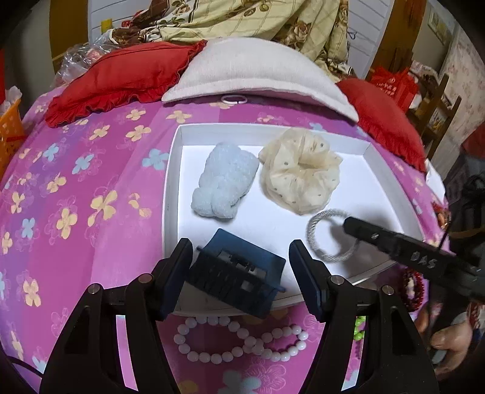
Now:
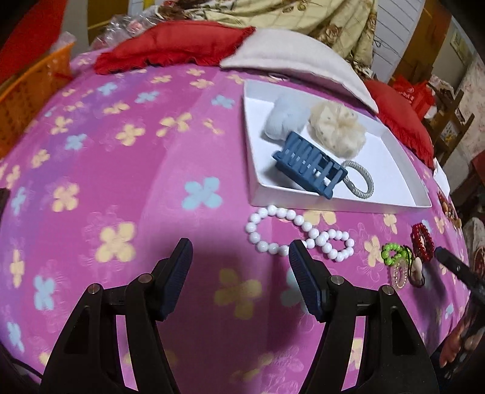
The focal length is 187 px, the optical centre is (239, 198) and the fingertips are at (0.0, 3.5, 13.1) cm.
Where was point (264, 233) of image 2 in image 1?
[194, 343]
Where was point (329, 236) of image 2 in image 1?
[272, 337]
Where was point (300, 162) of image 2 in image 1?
[221, 280]
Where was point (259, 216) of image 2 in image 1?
[187, 327]
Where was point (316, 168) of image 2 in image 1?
[244, 283]
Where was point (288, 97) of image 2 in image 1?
[222, 152]
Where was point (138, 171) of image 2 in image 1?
[75, 274]
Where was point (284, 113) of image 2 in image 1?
[212, 187]
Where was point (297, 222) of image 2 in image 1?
[231, 328]
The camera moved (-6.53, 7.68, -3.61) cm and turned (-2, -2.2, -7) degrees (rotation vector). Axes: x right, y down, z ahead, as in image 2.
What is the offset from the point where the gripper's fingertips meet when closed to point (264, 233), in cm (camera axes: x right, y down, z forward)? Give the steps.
In image 1: (194, 343)
Lens distortion: too large to triangulate
Depth by eye: about 15.6 cm
Right of the camera = (x - centre x) * depth / focal length = (264 - 239) * 15.6 / 187 = 2.1 cm
Down from the camera = (y - centre y) * depth / focal length = (233 - 198) * 15.6 / 187 = 2.9 cm
From the fingertips = (right, down, depth) - fingertips = (2.1, 2.9, 15.6) - (0.0, 3.5, 13.1) = (2.1, -0.6, 2.5) cm
Between the fingers? no
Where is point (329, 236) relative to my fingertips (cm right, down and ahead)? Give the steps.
In image 1: (272, 337)
Lens distortion: too large to triangulate
Depth by eye: about 15.9 cm
Right of the camera: about 8.4 cm
Down from the camera: about 3.6 cm
From the fingertips = (right, down, depth) - fingertips = (8.4, 3.6, 15.9) - (0.0, 3.5, 13.1) = (8.4, 0.1, 2.8) cm
Between the fingers? no
